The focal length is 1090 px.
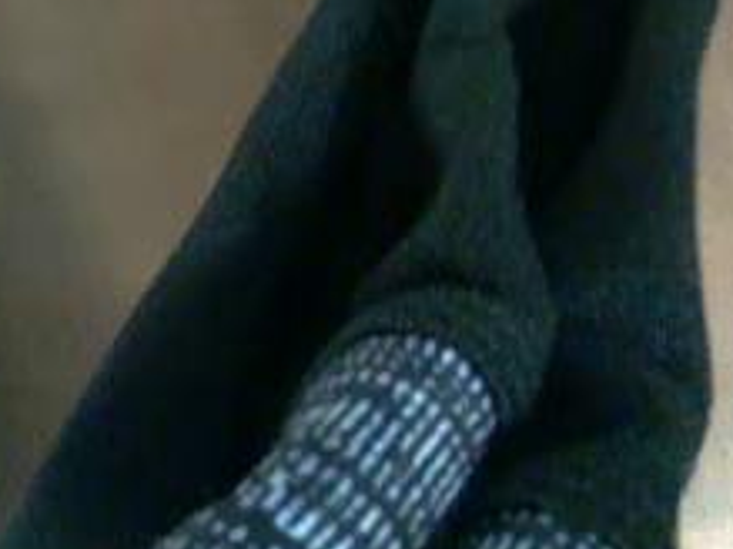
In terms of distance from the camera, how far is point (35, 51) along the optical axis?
0.312m

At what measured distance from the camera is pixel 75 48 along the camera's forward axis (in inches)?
12.27

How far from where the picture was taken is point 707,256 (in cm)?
30.1

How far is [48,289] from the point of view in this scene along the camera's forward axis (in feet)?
1.017

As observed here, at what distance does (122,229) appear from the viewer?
309mm
